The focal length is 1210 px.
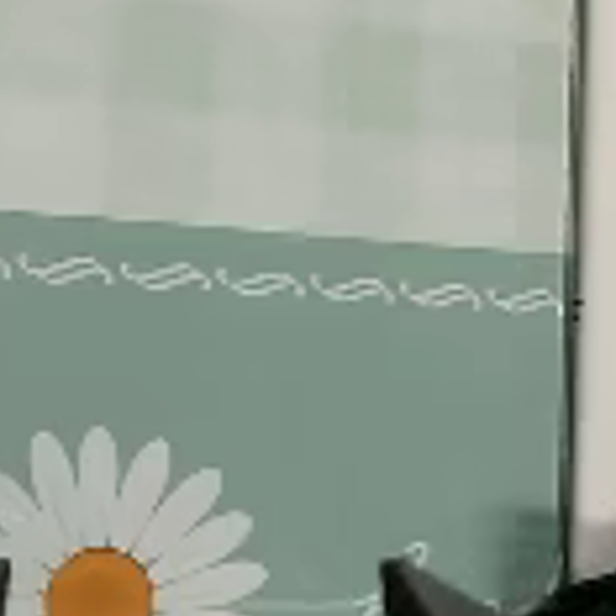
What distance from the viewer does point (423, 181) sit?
0.47 meters

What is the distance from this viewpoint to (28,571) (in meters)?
0.40

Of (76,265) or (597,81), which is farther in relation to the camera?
(597,81)

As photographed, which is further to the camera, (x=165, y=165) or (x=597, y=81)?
(x=597, y=81)

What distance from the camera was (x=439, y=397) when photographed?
0.46 m

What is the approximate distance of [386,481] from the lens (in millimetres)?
453

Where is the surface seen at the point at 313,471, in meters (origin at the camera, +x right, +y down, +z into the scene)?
(0.002, 0.060, 0.442)

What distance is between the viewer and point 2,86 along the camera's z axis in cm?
40.9

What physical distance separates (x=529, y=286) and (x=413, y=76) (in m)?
0.09

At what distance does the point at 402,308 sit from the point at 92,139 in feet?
0.43

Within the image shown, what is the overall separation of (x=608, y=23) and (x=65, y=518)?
0.29m

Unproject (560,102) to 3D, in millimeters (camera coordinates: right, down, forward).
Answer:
(99, -80, 492)

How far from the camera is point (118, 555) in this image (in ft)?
1.35

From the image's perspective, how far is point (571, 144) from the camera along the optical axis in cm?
49.3

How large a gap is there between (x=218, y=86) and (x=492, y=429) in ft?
0.55

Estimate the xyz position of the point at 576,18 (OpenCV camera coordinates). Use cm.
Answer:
(10.5, -11.4, 49.7)

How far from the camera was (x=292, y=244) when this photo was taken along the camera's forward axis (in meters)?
0.45

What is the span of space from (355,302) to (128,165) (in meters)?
0.10

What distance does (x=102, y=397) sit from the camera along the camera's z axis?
1.362ft

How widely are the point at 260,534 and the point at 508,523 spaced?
101 millimetres
